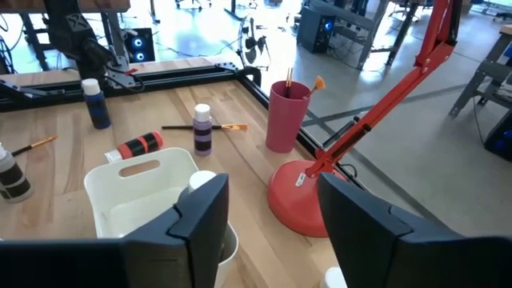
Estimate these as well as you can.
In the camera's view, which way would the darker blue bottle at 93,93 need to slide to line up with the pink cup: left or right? right
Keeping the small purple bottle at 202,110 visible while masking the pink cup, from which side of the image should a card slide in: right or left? right
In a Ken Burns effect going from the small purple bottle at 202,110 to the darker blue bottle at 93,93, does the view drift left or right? left
